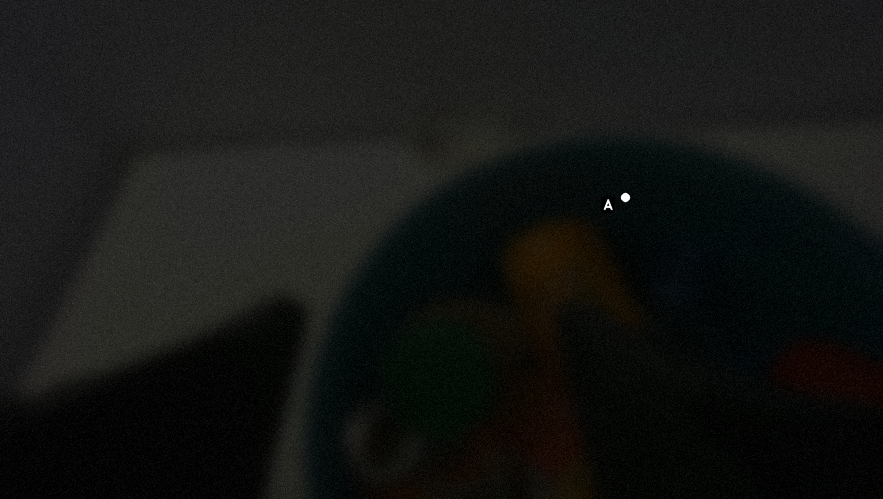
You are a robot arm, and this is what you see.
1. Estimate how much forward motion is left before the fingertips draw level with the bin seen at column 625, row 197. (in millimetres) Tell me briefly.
Roughly 89mm ahead of the tips.
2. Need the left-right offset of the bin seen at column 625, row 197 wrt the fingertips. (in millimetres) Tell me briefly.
Probably 101mm right.
